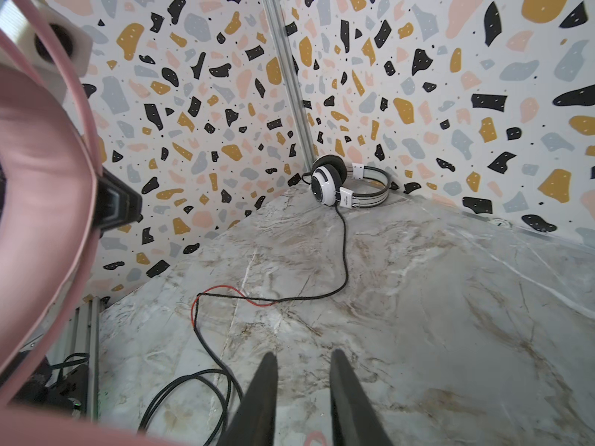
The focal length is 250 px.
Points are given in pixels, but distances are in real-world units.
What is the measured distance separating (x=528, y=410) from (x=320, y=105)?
2.379ft

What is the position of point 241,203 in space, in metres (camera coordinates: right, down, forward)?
(-0.180, -0.061, 0.818)

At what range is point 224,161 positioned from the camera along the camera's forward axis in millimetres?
749

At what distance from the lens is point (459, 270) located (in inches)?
16.30

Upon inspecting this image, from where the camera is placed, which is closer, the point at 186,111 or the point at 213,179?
the point at 186,111

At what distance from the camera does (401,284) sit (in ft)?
1.39

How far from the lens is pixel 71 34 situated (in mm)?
158

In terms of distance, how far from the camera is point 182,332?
487mm

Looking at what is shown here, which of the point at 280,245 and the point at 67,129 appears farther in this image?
the point at 280,245

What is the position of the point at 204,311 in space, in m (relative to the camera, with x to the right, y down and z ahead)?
(-0.186, 0.167, 0.513)

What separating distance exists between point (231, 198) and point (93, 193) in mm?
666

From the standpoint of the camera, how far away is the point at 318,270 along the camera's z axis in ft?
1.66

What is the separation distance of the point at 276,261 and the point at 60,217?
445 millimetres

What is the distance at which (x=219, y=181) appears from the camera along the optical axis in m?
0.76

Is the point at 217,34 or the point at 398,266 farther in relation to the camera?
the point at 217,34

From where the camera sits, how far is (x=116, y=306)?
611mm

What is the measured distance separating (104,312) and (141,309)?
0.11 m

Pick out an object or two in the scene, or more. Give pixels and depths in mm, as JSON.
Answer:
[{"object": "white-and-black headset", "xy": [325, 185], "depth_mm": 612}]
